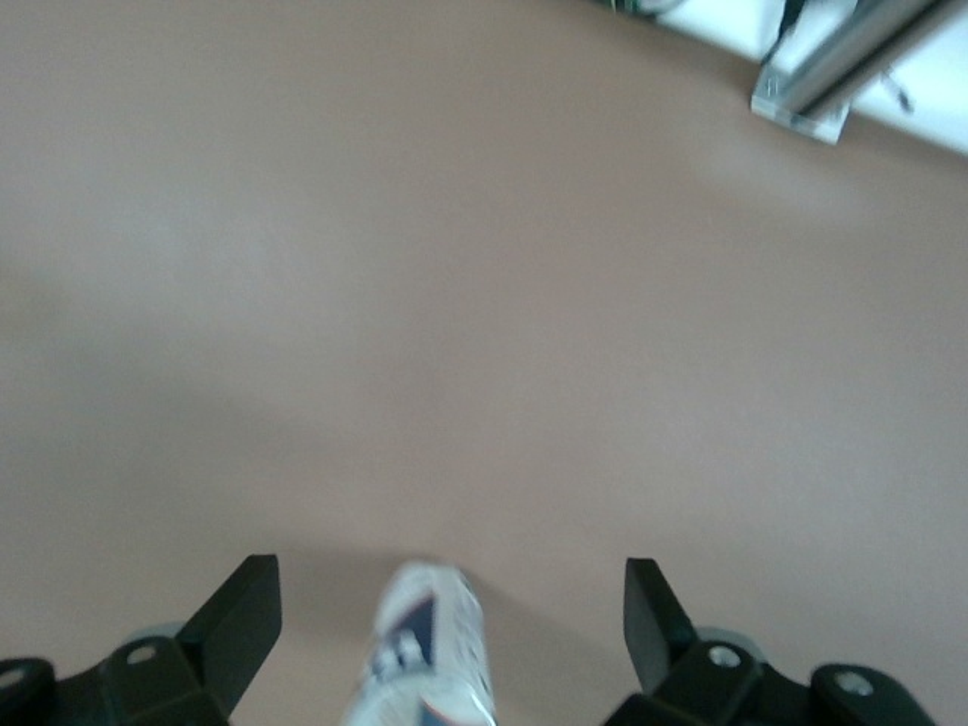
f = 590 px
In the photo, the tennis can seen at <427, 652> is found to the left of the gripper.
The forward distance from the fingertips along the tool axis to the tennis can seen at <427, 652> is 0.16 m.
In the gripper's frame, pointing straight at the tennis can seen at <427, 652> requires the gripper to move down.
